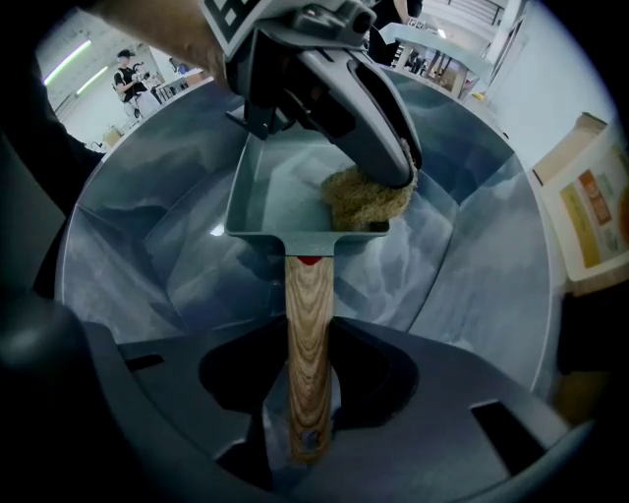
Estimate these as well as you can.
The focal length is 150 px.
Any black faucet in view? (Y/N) N.
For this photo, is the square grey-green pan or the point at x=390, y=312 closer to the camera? point at x=390, y=312
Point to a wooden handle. x=308, y=334
